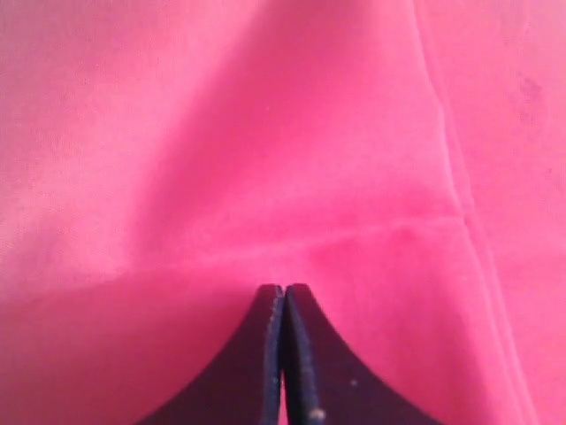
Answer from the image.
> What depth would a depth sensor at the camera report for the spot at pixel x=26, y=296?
~13.1 cm.
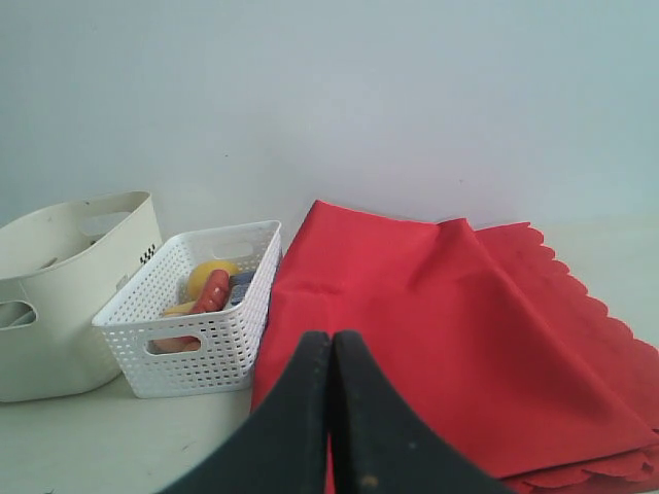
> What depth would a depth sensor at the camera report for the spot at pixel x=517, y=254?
~60.1 cm.
